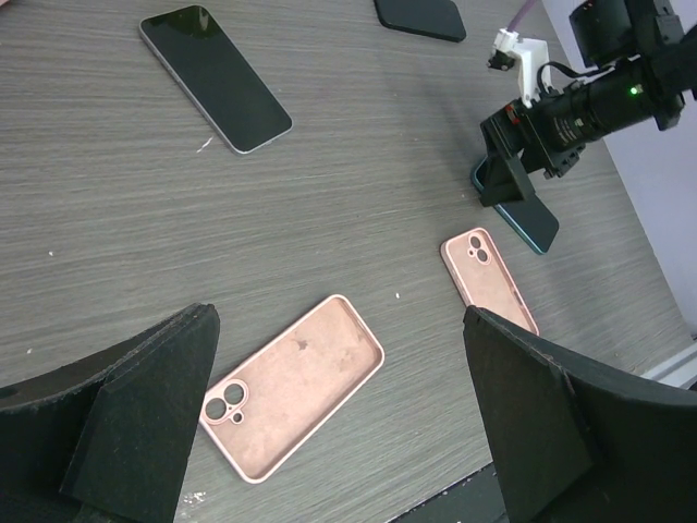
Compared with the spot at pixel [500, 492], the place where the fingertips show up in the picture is higher.
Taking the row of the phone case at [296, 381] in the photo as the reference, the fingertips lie above it.
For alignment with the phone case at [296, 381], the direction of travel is left.
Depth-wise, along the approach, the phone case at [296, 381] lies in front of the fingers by 0.077 m.
